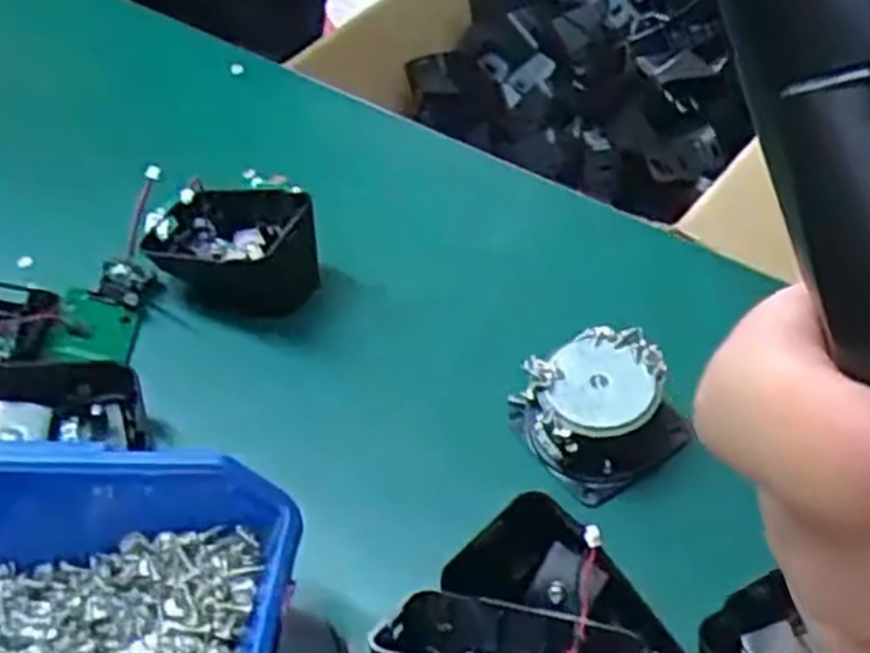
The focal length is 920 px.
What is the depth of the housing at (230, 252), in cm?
39.3
